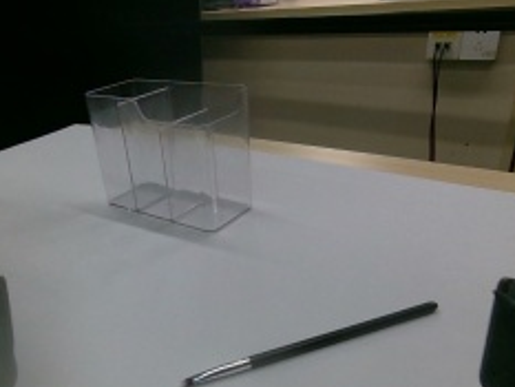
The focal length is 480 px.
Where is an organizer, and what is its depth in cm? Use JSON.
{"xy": [162, 184], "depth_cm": 38.4}
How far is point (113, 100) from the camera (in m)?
0.38
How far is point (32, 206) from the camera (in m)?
0.46
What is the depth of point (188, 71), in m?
1.33
